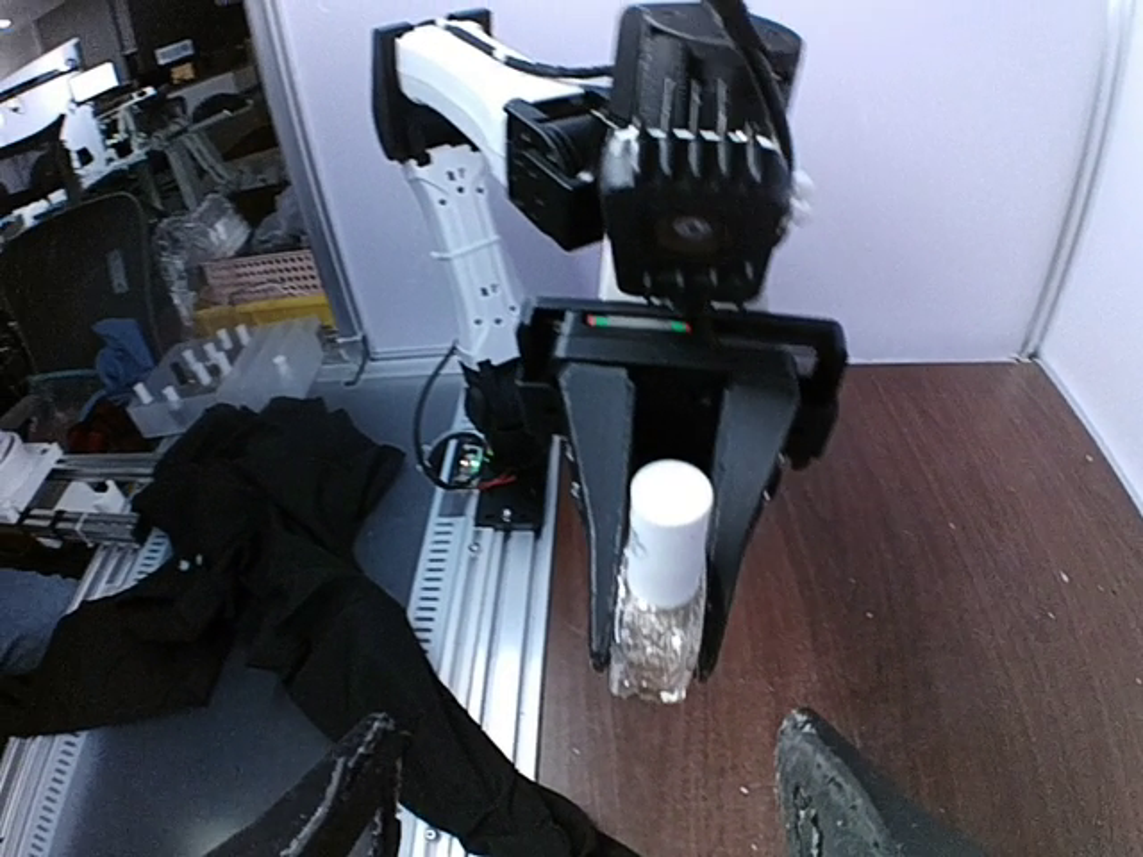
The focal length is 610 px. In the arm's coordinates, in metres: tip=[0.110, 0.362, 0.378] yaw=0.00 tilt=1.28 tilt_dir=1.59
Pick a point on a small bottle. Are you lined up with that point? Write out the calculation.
Small bottle: pixel (661, 607)
Where the gripper would land, going straight down: below the picture
Gap right in the picture ≈ 0.015 m
Gap up in the picture ≈ 0.037 m
Picture right, in the arm's axes = (cos(yaw), sin(yaw)) = (cos(0.00), sin(0.00)) = (1.000, 0.000)
Picture up, in the arm's axes = (-sin(yaw), cos(yaw)) = (0.000, 1.000)
Move = gap right * picture right + gap up * picture up = 0.015 * (1.000, 0.000) + 0.037 * (0.000, 1.000) = (0.015, 0.037) m
New position = tip + move = (0.110, 0.362) + (0.015, 0.037) = (0.125, 0.399) m
Length of the move = sqrt(0.015^2 + 0.037^2) = 0.040 m
Lined up (within 0.02 m)? 0.040 >= 0.02, so no
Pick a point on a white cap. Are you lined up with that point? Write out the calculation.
White cap: pixel (672, 491)
Where the gripper would land, going straight down: below the picture
Gap right in the picture ≈ 0.017 m
Gap up in the picture ≈ 0.045 m
Picture right, in the arm's axes = (cos(yaw), sin(yaw)) = (cos(0.00), sin(0.00)) = (1.000, 0.000)
Picture up, in the arm's axes = (-sin(yaw), cos(yaw)) = (0.000, 1.000)
Move = gap right * picture right + gap up * picture up = 0.017 * (1.000, 0.000) + 0.045 * (0.000, 1.000) = (0.017, 0.045) m
New position = tip + move = (0.110, 0.362) + (0.017, 0.045) = (0.127, 0.407) m
Length of the move = sqrt(0.017^2 + 0.045^2) = 0.048 m
Lined up (within 0.02 m)? 0.048 >= 0.02, so no
